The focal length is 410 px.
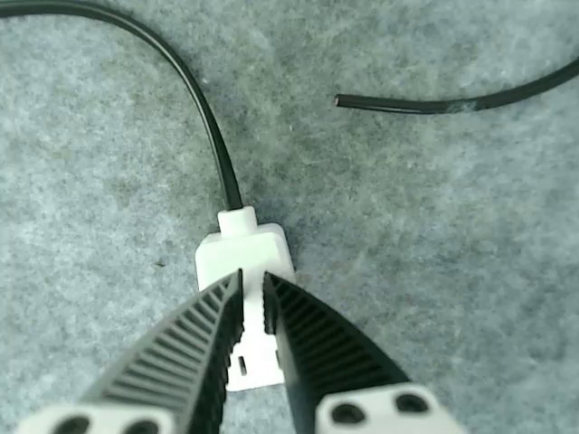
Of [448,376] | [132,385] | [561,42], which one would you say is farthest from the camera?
[448,376]

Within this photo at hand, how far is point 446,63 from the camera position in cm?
11.4

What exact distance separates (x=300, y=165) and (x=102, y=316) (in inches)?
3.20

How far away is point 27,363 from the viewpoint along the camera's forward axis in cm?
13.9

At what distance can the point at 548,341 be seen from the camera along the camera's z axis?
131 mm

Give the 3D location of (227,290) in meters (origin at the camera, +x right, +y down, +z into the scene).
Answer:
(-0.016, 0.019, 0.106)

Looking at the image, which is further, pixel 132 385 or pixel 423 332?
pixel 423 332

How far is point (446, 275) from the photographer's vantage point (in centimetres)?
12.7

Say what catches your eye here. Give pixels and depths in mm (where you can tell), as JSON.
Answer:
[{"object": "black cord", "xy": [204, 108]}, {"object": "grey worktop", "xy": [470, 272], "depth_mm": 127}, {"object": "white outlet socket", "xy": [245, 249], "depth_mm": 118}]

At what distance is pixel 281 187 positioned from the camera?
0.12m

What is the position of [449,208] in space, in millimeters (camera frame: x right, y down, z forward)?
(48, -3, 122)

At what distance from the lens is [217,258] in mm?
118

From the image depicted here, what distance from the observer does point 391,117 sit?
0.12 metres

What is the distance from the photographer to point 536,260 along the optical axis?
0.411ft

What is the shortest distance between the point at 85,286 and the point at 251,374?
0.06 meters

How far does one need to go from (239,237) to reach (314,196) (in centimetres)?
2.5

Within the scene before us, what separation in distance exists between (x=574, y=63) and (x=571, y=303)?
2.82 inches

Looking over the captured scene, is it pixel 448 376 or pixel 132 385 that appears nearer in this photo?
pixel 132 385
